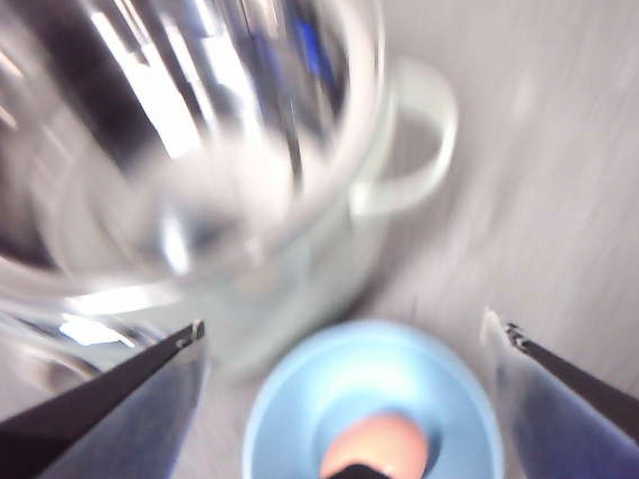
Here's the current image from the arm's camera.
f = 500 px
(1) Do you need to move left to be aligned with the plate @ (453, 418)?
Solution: no
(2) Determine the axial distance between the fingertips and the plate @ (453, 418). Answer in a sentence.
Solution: Only counting the approach direction, the plate @ (453, 418) is forward of the fingertip plane by 10.2 cm.
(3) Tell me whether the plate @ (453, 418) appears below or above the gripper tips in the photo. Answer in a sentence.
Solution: The plate @ (453, 418) appears below the gripper tips in the photo.
